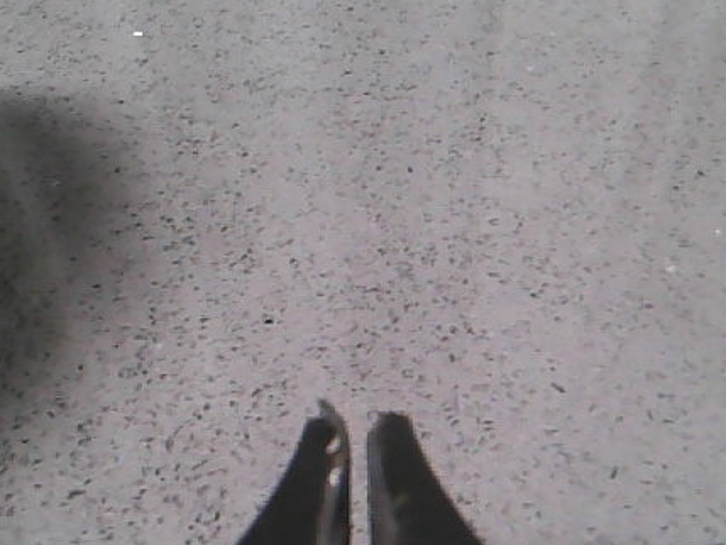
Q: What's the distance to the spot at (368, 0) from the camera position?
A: 15.6 inches
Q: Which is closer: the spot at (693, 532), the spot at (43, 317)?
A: the spot at (693, 532)
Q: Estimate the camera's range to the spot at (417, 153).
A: 12.5 inches
